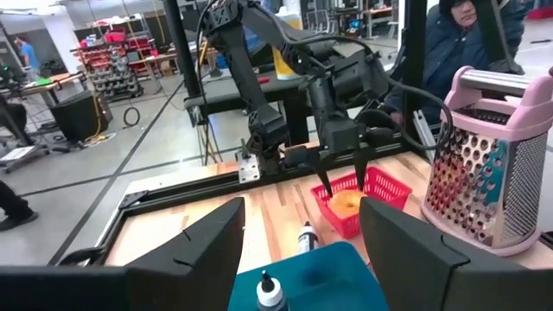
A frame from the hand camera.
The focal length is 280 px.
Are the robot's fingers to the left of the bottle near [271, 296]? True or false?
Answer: False.
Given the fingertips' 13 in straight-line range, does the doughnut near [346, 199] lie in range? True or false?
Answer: False.
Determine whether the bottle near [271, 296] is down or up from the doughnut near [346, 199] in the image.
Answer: Down.
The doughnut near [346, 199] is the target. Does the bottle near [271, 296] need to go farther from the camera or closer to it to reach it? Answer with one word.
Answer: Farther.
